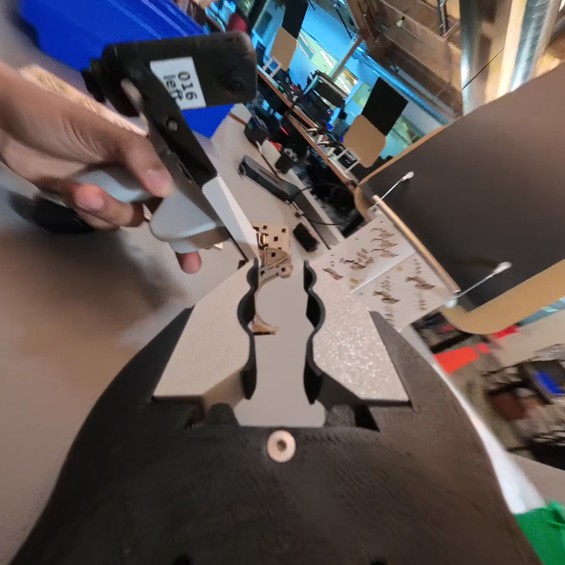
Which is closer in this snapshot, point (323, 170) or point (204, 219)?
point (204, 219)

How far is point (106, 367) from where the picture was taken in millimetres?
153

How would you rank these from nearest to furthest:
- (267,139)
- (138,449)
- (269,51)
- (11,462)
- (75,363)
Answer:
1. (138,449)
2. (11,462)
3. (75,363)
4. (267,139)
5. (269,51)

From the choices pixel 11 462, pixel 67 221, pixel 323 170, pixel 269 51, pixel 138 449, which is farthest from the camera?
pixel 269 51

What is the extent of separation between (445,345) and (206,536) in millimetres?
2133

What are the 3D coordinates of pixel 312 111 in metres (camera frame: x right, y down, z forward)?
(0.359, -2.050, 2.849)

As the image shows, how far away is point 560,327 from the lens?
13.657 ft

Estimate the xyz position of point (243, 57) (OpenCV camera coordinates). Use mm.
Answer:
(-30, -173, 183)

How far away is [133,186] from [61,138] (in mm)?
42

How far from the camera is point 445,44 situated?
437.9 cm

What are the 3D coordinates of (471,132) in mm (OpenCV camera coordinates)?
(337, -267, 422)

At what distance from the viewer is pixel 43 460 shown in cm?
11.5

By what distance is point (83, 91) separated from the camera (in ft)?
1.06

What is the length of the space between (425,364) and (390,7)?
24.986ft

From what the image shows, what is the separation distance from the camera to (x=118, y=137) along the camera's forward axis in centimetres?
14.3

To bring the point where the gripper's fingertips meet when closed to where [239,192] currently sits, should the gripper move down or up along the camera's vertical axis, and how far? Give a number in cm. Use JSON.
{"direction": "up", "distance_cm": 15.5}

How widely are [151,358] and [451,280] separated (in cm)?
42.9

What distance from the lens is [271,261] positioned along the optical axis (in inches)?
6.71

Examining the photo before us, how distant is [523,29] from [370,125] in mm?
2396

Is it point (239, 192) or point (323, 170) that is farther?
point (323, 170)

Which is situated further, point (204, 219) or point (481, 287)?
point (481, 287)

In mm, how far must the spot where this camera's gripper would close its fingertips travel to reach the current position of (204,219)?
61

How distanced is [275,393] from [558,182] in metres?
0.53

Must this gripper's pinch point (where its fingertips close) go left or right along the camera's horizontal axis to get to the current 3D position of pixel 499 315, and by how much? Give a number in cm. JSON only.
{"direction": "right", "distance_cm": 32.3}

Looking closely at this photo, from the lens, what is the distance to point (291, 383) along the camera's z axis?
0.25 m

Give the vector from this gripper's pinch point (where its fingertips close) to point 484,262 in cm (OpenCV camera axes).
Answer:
(31.2, -1.7, 21.3)

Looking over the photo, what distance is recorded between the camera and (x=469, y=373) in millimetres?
3512
